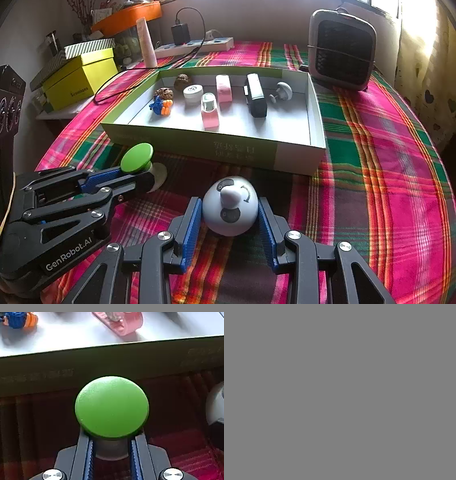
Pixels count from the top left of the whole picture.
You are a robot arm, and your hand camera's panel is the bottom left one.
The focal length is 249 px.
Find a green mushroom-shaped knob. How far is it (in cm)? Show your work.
Pixel: (112, 406)
Endpoints: (76, 398), (137, 431)
Size in the image = √((137 − 76)² + (431 − 398)²) = 69 px
Physical size ≈ 3.1 cm
Distance from the camera = focal length × physical size ÷ size in the image = 249 × 3.1 ÷ 69 = 11.2 cm
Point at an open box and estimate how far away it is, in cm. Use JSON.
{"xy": [38, 372], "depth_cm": 13.1}
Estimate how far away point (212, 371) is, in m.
0.181
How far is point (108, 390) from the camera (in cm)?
11.7
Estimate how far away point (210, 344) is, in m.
0.155
